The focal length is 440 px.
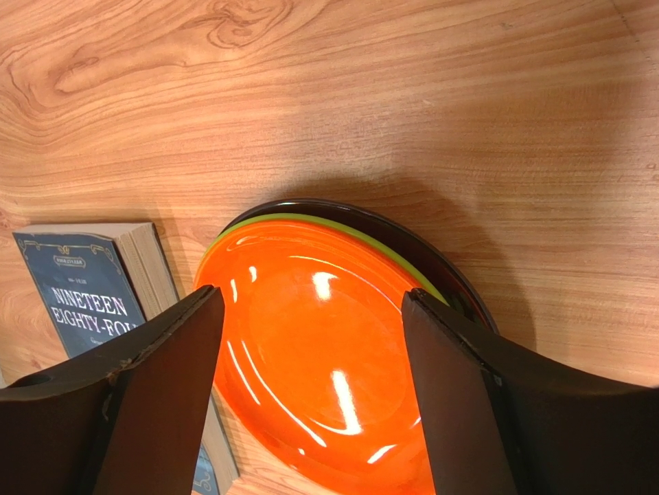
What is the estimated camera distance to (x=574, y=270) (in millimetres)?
165

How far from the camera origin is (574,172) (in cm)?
15.3

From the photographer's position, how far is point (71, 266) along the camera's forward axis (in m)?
0.289

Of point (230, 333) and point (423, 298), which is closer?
point (423, 298)

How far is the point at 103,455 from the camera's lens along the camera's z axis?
0.222 ft

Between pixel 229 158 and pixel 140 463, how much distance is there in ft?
0.527

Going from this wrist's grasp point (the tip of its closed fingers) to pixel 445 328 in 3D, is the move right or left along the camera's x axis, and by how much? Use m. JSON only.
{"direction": "right", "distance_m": 0.034}

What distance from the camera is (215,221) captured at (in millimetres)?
239

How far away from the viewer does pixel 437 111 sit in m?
0.164

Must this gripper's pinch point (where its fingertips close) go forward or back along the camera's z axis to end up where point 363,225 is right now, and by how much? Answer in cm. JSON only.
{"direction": "forward", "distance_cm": 2.6}

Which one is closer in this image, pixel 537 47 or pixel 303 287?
pixel 537 47

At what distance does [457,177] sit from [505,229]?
27 mm

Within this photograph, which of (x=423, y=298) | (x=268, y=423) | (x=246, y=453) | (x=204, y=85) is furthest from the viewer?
(x=246, y=453)

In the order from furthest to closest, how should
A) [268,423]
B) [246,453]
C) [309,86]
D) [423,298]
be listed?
[246,453]
[268,423]
[309,86]
[423,298]

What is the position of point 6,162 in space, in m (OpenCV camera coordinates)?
(-0.238, -0.063, 0.313)

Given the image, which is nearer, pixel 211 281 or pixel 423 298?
pixel 423 298

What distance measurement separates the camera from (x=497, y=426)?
0.072m

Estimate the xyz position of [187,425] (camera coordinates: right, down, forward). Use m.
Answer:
(-0.036, 0.045, 0.110)

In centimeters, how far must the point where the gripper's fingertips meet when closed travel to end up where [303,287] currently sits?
4.3

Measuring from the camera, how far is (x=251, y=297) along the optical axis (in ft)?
0.683

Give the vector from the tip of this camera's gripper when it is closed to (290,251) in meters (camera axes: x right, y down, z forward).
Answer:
(-0.009, -0.015, 0.033)

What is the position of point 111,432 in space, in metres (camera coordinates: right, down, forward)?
(-0.035, 0.030, 0.070)

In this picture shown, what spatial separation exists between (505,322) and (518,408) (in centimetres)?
13.0

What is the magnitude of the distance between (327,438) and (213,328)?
0.118 metres

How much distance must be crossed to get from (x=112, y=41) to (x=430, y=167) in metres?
0.175

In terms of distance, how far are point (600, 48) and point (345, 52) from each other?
0.085m

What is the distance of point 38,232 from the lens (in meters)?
0.296
